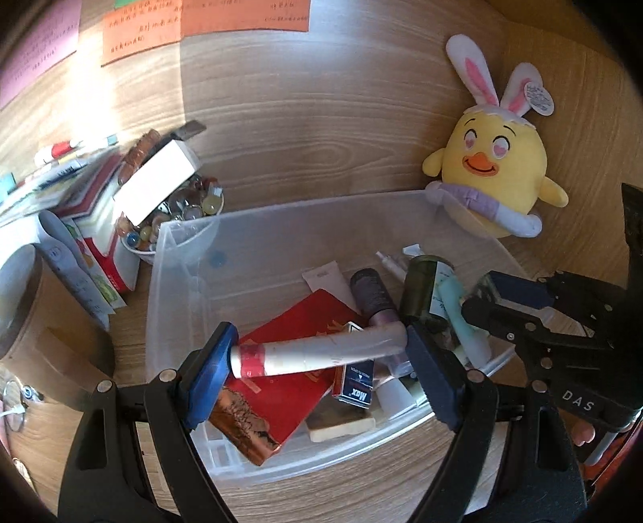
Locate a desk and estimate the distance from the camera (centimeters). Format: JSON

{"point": [322, 121], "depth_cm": 25}

